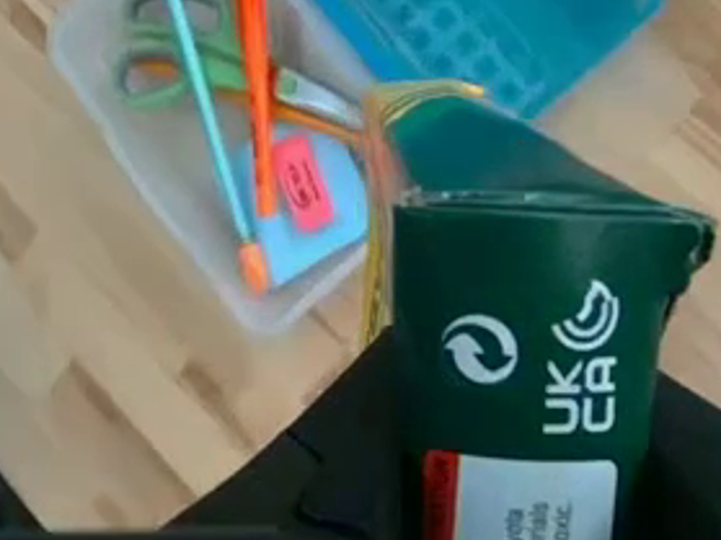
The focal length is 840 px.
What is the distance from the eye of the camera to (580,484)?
70 mm

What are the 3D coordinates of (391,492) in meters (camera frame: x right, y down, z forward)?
(0.003, 0.018, 0.068)

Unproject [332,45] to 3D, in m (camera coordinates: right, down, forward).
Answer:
(-0.015, -0.123, 0.451)

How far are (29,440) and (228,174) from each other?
0.22m

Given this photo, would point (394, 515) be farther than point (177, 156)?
No

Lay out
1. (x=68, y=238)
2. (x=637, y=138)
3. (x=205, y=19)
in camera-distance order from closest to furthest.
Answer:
(x=637, y=138), (x=205, y=19), (x=68, y=238)

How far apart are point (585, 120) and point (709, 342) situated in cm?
12.4

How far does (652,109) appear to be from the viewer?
0.40m

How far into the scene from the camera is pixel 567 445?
0.227 ft

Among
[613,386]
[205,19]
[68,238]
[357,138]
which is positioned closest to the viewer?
[613,386]

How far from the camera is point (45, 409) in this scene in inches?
21.01

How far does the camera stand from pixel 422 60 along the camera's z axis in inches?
17.07

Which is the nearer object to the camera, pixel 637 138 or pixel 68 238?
pixel 637 138

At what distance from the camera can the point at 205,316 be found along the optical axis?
49.1cm

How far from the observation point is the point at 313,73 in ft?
1.50

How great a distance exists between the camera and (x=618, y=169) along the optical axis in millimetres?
404

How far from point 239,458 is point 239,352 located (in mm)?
61

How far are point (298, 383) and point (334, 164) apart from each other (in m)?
0.12

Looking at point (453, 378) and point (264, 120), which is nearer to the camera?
point (453, 378)

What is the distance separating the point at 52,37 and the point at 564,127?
0.32 metres

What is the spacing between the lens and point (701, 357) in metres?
0.40

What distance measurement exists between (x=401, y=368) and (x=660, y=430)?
2.4cm

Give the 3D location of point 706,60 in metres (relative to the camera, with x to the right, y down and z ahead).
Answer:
(0.167, -0.101, 0.386)
